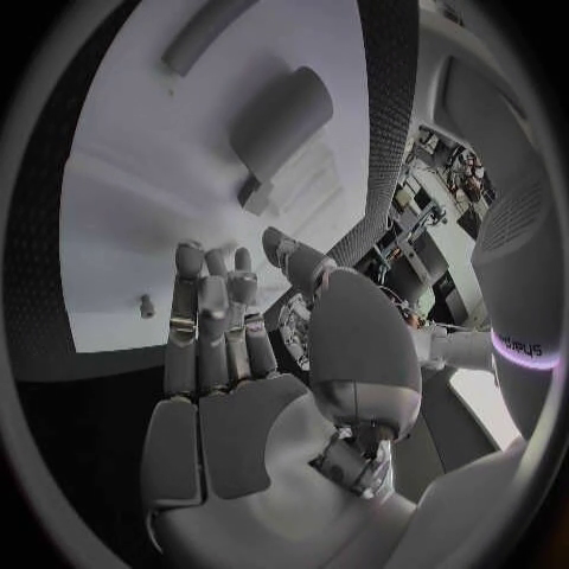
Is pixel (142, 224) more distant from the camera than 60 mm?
yes
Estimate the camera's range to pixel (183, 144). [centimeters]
7.0 cm
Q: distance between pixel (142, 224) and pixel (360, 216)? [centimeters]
36.1 cm
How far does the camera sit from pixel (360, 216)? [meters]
0.308 m
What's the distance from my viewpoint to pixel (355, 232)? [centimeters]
37.4 cm
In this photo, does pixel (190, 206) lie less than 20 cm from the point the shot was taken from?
yes
